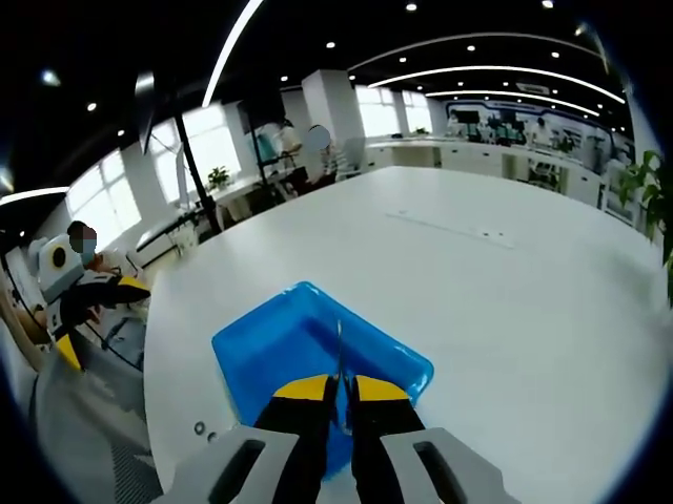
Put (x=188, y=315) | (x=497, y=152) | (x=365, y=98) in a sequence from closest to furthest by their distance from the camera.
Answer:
1. (x=188, y=315)
2. (x=497, y=152)
3. (x=365, y=98)

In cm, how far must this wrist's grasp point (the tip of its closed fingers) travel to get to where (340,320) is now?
7.8

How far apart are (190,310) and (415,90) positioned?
24.011 feet

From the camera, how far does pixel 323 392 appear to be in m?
0.08

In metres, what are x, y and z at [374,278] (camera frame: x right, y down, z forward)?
(0.049, 0.014, 0.307)

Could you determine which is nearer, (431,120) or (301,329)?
(301,329)

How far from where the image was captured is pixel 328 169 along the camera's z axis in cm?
203.2

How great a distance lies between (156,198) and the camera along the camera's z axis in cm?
281.3

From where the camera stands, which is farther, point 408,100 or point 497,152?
point 408,100

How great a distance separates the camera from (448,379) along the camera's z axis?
0.532 ft

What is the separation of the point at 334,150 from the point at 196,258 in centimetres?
181.3

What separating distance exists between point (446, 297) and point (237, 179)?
4.33m

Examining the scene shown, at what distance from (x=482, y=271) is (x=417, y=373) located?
211 millimetres

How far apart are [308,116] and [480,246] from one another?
4.88 meters

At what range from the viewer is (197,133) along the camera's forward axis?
9.418 ft

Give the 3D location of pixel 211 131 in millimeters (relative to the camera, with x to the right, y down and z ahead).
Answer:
(-2361, -2544, 3024)

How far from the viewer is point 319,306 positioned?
225 mm

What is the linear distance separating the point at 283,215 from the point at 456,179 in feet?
2.10

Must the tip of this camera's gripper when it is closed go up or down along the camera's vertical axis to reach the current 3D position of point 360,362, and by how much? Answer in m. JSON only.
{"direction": "down", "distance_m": 0.026}

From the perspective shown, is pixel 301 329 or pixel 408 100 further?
pixel 408 100

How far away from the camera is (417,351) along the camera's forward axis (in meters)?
0.20

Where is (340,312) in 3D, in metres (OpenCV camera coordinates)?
(0.001, 0.039, 0.194)

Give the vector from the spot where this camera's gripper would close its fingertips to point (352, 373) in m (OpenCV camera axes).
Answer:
(0.008, 0.035, 0.063)

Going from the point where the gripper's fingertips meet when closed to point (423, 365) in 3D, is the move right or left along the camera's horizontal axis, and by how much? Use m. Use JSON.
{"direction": "right", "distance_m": 0.051}

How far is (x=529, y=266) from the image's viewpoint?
24.7 centimetres

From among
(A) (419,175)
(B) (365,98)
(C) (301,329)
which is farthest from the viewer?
(B) (365,98)

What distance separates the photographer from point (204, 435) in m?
0.14
